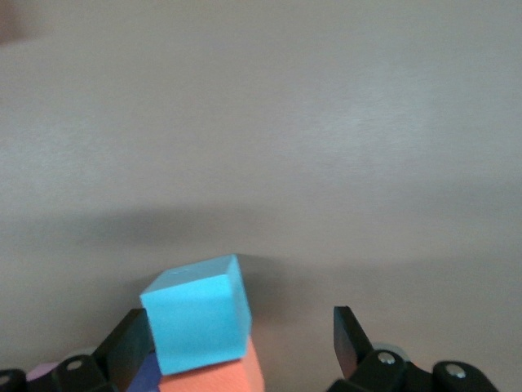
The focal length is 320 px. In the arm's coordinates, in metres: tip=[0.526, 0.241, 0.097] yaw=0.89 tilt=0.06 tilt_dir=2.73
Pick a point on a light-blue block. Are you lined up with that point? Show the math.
Light-blue block: pixel (196, 304)
Going straight down, the gripper lands at: (250, 261)
Gap right in the picture ≈ -0.032 m
Gap up in the picture ≈ -0.012 m
Picture right, in the arm's axes = (cos(yaw), sin(yaw)) = (cos(0.89), sin(0.89)) = (0.629, 0.777)
Picture up, in the arm's axes = (-sin(yaw), cos(yaw)) = (-0.777, 0.629)
Move = gap right * picture right + gap up * picture up = -0.032 * (0.629, 0.777) + (-0.012) * (-0.777, 0.629) = (-0.011, -0.032) m
Goal = tip + move = (0.526, 0.241) + (-0.011, -0.032) = (0.515, 0.209) m
Length of the move = sqrt((-0.011)^2 + (-0.032)^2) = 0.034 m
Lined up (within 0.02 m)? 0.034 >= 0.02, so no
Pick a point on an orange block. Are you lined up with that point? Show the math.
Orange block: pixel (234, 376)
Going straight down, the gripper lands at: (250, 261)
Gap right in the picture ≈ -0.009 m
Gap up in the picture ≈ -0.061 m
Picture right, in the arm's axes = (cos(yaw), sin(yaw)) = (cos(0.89), sin(0.89)) = (0.629, 0.777)
Picture up, in the arm's axes = (-sin(yaw), cos(yaw)) = (-0.777, 0.629)
Move = gap right * picture right + gap up * picture up = -0.009 * (0.629, 0.777) + (-0.061) * (-0.777, 0.629) = (0.042, -0.045) m
Goal = tip + move = (0.526, 0.241) + (0.042, -0.045) = (0.568, 0.196) m
Length of the move = sqrt(0.042^2 + (-0.045)^2) = 0.062 m
Lined up (within 0.02 m)? 0.062 >= 0.02, so no
